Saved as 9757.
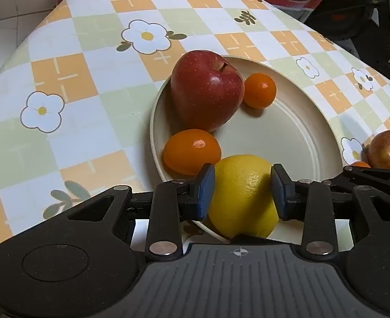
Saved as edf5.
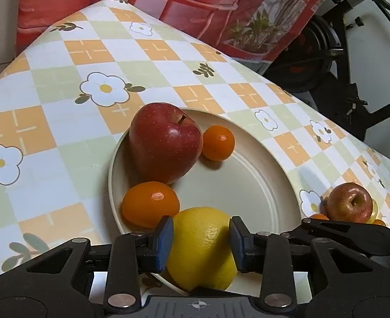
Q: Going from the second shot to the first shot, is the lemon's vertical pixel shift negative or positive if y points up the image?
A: Positive
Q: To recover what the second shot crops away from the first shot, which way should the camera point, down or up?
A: Down
